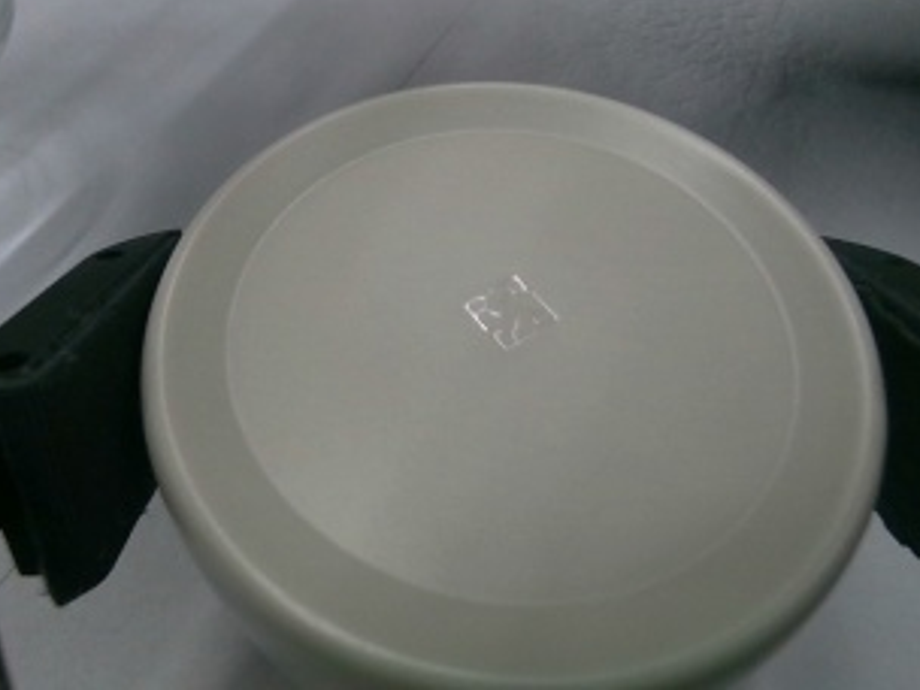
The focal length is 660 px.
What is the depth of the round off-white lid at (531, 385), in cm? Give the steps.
Actual span: about 8.0 cm
Edge pixels: (146, 385), (879, 385)
Span in pixels = 879 - 146 = 733 px
Depth = focal length * actual span / span in pixels = 660 * 8.0 / 733 = 7.2 cm
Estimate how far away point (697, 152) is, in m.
0.089
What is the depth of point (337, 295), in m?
0.079
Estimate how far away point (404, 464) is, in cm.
6.9
